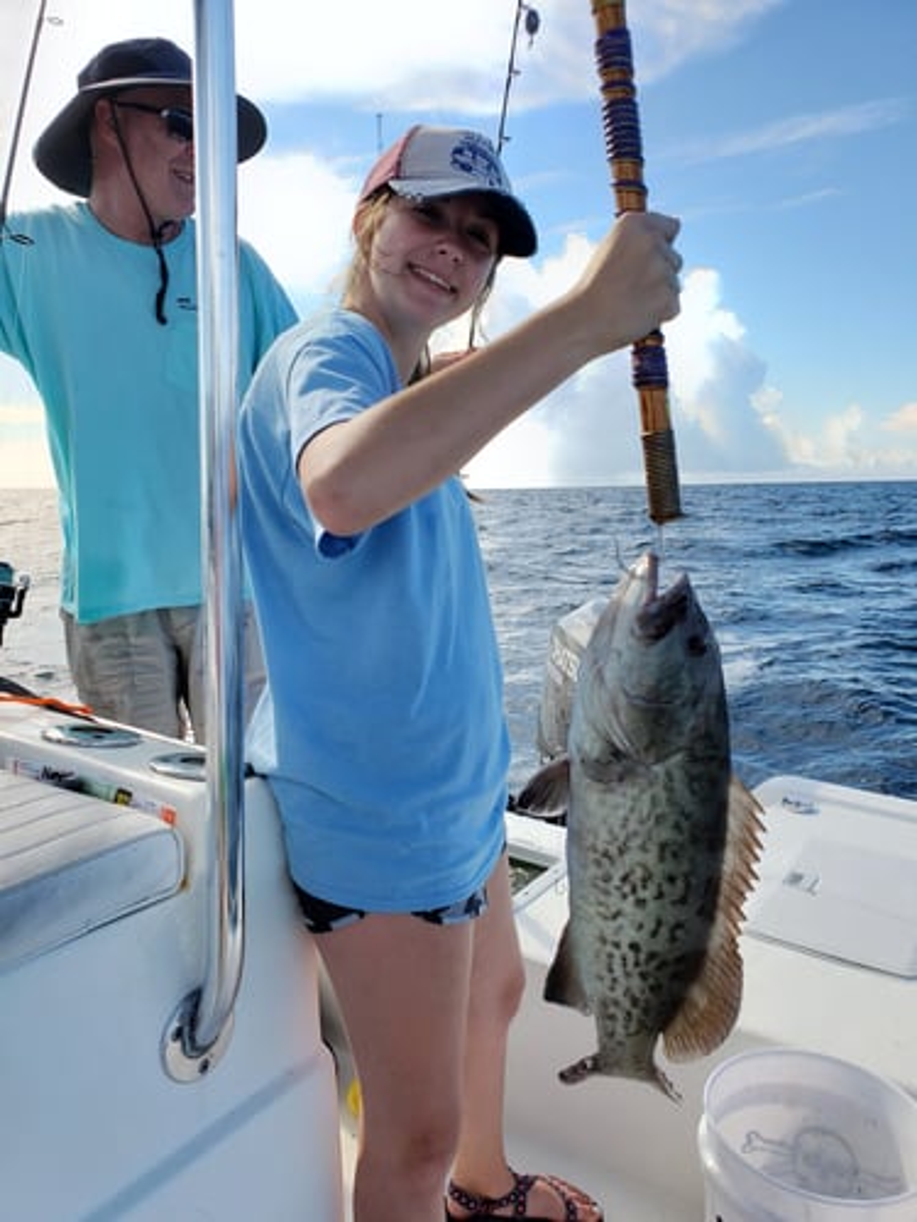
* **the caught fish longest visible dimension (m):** 0.6
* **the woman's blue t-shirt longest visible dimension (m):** 0.7
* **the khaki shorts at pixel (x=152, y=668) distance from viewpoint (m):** 2.5
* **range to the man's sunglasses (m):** 2.3
